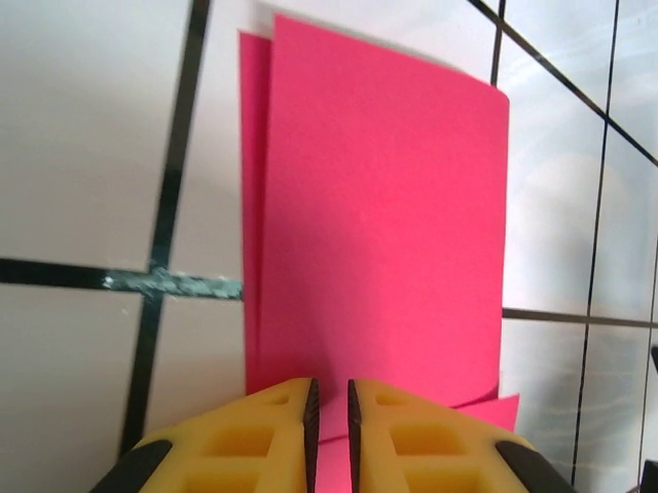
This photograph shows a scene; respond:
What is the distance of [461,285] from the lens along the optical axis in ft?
0.43

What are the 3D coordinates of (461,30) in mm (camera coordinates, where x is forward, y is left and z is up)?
(128, -42, 69)

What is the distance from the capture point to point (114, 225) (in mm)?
71

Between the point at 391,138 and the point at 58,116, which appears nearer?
the point at 58,116

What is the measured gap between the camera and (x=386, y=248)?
0.11m

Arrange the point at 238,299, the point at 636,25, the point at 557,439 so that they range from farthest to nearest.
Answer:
the point at 636,25 > the point at 557,439 > the point at 238,299

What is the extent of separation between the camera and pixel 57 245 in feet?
0.22

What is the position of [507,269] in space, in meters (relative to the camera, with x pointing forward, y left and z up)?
(0.148, -0.066, -0.008)

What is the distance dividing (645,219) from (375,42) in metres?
0.23

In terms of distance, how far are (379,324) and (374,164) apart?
0.04 m

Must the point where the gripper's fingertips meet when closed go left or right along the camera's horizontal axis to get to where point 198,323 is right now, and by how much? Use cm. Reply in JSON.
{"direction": "left", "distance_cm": 2.7}

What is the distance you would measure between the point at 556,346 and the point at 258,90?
16.4cm

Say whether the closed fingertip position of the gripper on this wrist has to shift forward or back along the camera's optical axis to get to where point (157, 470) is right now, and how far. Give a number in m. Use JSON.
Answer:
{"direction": "back", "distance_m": 0.036}

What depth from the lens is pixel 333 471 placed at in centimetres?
10.2

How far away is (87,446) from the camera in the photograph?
0.07 metres

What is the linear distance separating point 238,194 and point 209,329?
0.03 meters

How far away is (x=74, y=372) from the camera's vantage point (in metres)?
0.07

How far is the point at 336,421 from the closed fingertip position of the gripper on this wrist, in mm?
13

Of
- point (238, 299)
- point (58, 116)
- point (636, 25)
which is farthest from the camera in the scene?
point (636, 25)

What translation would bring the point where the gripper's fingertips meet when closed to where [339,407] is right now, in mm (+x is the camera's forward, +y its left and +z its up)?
(9, -2, -6)

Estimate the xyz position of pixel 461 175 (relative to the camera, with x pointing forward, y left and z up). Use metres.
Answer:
(0.129, -0.043, 0.023)

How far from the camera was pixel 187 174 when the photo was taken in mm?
78

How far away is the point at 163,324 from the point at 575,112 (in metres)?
0.19

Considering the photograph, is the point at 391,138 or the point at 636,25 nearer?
the point at 391,138

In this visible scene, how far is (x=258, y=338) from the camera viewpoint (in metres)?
0.09

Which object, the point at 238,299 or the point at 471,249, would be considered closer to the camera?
the point at 238,299

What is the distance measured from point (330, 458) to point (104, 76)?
0.317 feet
